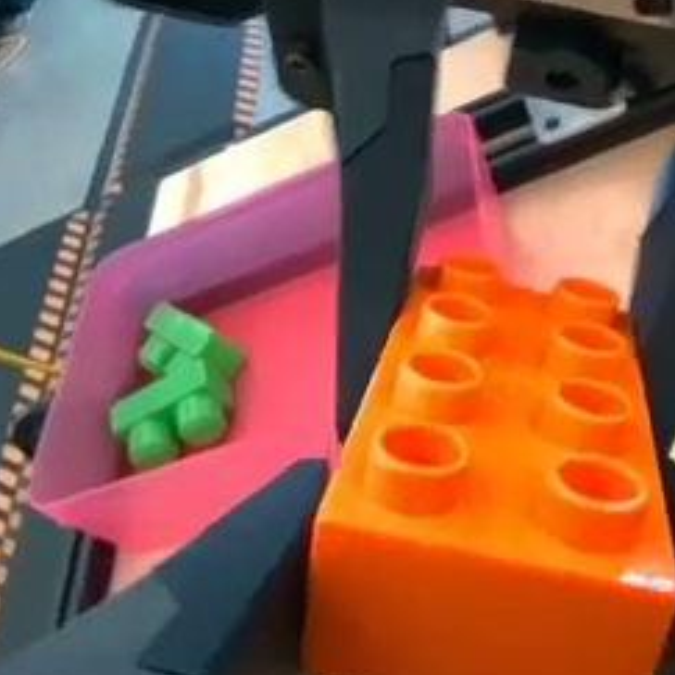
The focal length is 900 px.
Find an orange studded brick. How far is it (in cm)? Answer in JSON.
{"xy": [493, 601], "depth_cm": 7.8}
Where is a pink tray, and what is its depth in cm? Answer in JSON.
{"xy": [240, 265], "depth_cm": 55.2}
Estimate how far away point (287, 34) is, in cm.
15.1
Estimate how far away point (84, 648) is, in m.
0.063
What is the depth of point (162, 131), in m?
2.743
